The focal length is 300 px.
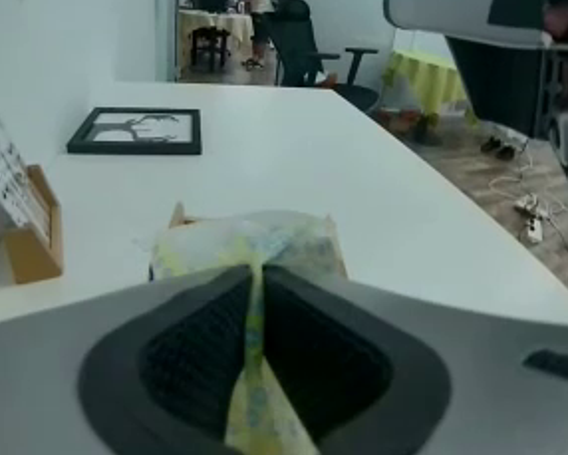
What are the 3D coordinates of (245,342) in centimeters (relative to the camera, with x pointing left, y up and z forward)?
(1.4, -4.5, 11.8)

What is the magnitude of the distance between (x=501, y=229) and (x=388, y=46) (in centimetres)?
264.2

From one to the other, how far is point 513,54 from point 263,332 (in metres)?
0.18

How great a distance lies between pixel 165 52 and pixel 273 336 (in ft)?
6.39

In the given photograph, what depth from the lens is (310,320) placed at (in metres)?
0.09

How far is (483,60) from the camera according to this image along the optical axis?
0.431 ft

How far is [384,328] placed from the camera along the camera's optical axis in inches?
3.14

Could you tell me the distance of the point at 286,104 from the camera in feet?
2.07

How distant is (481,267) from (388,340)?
32.3 cm

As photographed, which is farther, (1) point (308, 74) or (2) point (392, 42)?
(2) point (392, 42)

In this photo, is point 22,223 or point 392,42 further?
point 392,42

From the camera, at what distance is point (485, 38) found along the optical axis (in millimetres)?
96

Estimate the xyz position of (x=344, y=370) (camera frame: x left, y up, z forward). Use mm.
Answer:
(-16, -40, 84)

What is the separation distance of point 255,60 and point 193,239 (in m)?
3.52

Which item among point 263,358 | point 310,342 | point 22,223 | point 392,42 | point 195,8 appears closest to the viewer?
point 310,342

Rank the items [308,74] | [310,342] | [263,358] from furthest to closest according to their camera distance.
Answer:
[308,74]
[263,358]
[310,342]

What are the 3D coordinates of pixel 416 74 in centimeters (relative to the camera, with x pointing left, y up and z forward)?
(-98.4, 103.0, 186.0)

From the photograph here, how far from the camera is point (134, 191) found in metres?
0.34

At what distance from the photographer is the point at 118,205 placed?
0.32 meters

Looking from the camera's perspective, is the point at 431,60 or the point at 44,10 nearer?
the point at 44,10

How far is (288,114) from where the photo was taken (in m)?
0.59

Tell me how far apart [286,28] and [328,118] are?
149.4cm

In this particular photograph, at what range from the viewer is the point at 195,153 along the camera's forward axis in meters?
0.42
